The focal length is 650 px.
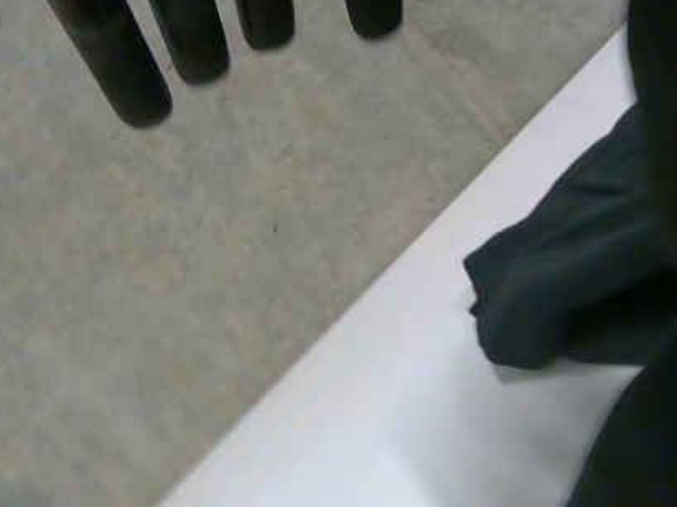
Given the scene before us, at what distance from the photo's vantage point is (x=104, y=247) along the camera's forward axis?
55.7 cm

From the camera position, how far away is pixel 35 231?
0.545m

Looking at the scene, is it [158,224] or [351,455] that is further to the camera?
[158,224]

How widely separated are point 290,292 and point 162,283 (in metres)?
0.112

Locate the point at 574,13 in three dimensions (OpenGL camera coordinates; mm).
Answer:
(225, 229, -596)

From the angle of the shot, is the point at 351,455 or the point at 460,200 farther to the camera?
the point at 460,200

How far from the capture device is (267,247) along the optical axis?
58.1 centimetres

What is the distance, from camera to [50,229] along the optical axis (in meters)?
0.547

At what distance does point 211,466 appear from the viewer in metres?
0.565

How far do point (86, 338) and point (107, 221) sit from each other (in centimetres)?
10.2

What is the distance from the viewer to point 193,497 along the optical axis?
0.541 metres

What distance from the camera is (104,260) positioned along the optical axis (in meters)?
0.559

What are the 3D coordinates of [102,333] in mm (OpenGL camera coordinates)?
(-201, -68, -568)

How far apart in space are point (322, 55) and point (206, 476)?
1.225 ft

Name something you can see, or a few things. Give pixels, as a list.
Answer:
- shorts (569, 287)

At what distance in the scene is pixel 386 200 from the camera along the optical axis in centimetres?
59.3

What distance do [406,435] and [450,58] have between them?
0.364 m
